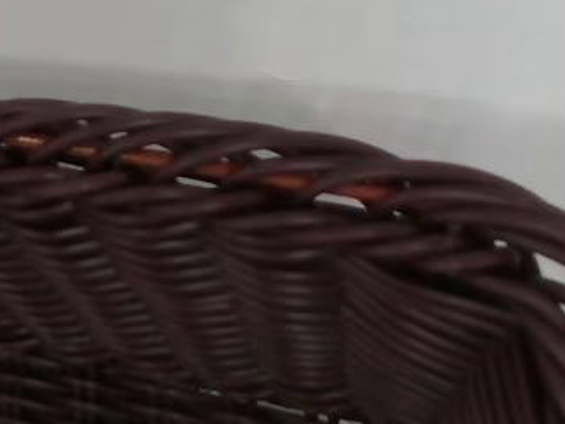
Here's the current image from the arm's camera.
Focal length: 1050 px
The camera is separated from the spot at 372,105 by 31.2 centimeters.
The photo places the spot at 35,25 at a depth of 32.4 centimeters.
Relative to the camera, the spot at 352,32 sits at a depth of 31.5 centimeters.
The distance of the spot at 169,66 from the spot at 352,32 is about 5.5 centimeters.
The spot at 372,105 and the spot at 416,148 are 1.8 centimeters apart.
